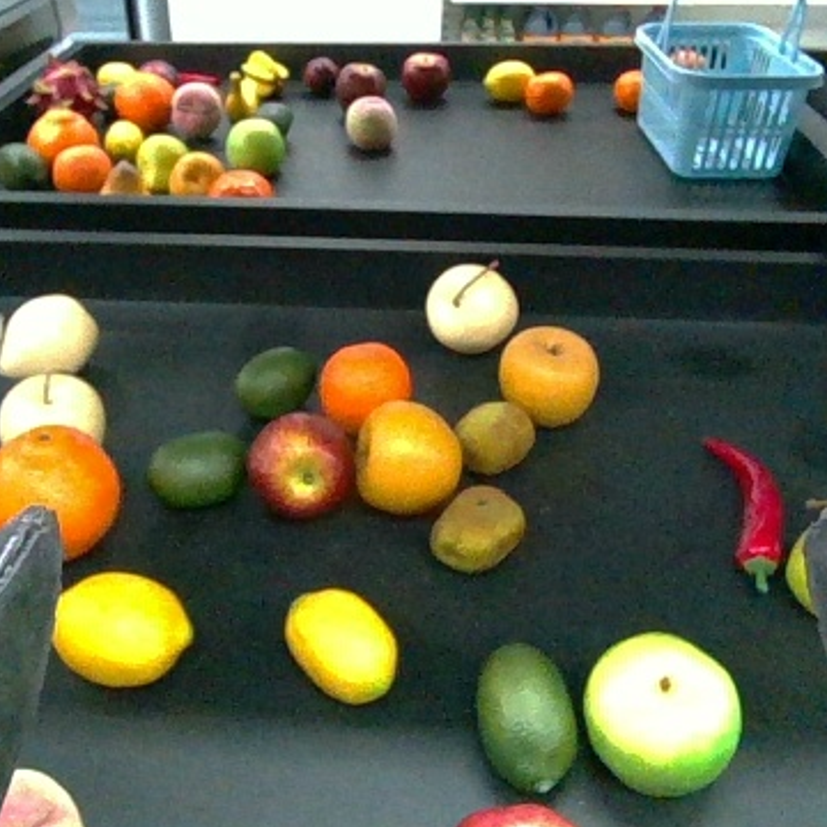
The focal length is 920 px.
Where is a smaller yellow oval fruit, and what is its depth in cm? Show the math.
Pixel: (345, 644)
Opposite edges: (299, 596), (388, 695)
Size in pixels = sqrt((388 - 299)**2 + (695 - 596)**2) = 133 px
Actual size ~ 8.4 cm
Depth = focal length * actual size / size in pixels = 920 * 8.4 / 133 = 58.1 cm
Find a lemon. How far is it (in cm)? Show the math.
Pixel: (125, 628)
Opposite edges: (124, 573), (124, 688)
Size in pixels = 688 - 573 = 115 px
Actual size ~ 6.9 cm
Depth = focal length * actual size / size in pixels = 920 * 6.9 / 115 = 55.2 cm
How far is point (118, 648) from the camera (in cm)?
55.2
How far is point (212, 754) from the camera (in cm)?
53.7
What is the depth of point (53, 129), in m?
1.29
